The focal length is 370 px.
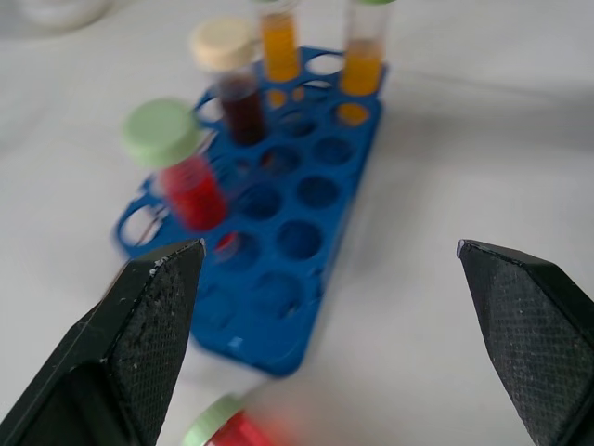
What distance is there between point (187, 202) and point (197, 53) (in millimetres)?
80

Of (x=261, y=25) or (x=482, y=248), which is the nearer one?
(x=482, y=248)

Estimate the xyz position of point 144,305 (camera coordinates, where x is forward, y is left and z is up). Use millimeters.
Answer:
(65, 27, -14)

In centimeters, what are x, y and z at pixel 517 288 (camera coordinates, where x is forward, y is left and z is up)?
(7.5, -4.6, -1.3)

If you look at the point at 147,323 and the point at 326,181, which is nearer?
the point at 147,323

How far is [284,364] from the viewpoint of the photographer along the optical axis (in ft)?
0.696

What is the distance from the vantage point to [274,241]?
211mm

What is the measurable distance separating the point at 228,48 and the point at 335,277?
152 mm

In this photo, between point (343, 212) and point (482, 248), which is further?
point (343, 212)

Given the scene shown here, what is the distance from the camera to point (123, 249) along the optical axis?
8.76 inches

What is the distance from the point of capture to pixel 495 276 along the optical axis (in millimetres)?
84

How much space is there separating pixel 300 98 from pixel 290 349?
18.3cm

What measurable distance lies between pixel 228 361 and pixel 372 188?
16.0 cm

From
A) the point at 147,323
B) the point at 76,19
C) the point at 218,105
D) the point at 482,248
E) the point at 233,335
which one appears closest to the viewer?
the point at 147,323

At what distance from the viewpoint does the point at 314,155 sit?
0.242 meters

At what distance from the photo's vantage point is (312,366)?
0.219 metres

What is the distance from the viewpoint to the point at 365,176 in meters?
0.288

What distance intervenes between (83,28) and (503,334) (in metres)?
0.530

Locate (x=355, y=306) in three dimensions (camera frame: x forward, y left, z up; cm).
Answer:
(23.4, -3.7, -5.2)

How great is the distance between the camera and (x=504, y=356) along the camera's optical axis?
0.081 m

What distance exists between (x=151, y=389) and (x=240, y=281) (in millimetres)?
133

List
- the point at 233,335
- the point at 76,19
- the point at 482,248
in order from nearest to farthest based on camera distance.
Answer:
the point at 482,248
the point at 233,335
the point at 76,19

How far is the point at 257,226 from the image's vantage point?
0.217 metres
